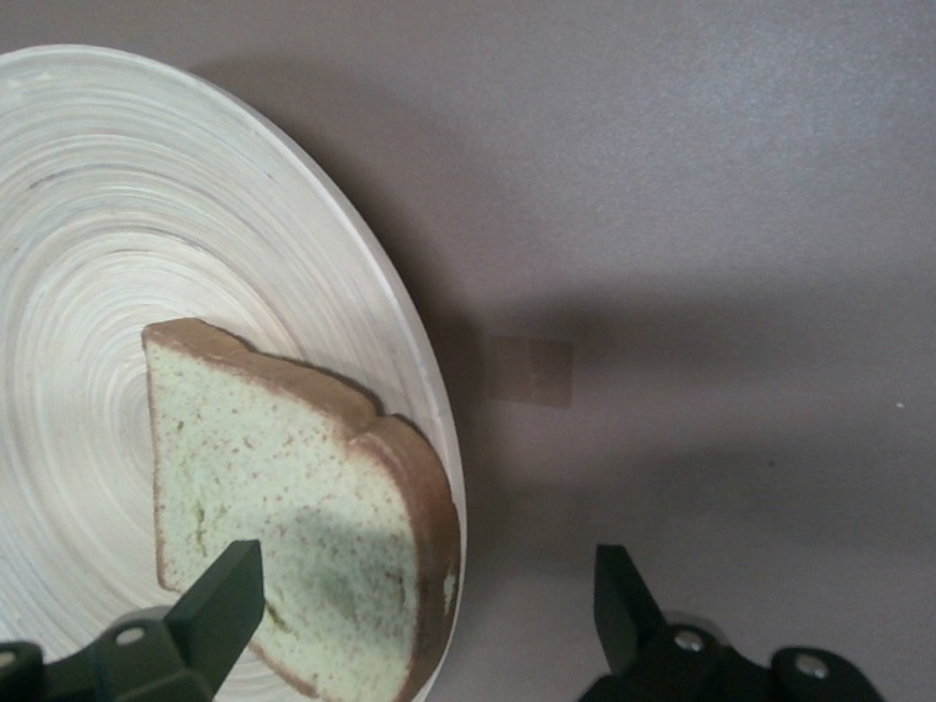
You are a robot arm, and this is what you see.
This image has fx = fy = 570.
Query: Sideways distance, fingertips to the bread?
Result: I'd say 5.0 cm left.
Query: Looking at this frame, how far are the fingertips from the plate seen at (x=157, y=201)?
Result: About 16.4 cm.
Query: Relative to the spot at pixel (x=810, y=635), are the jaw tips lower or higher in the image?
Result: In the image, the jaw tips appear higher than the spot at pixel (x=810, y=635).
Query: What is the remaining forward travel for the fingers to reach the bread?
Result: About 2.0 cm, forward only.
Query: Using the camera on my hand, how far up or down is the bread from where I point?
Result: Offset is 2.5 cm up.
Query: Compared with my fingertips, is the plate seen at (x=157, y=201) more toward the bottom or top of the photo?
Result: The plate seen at (x=157, y=201) is closer to the top edge than the fingertips.
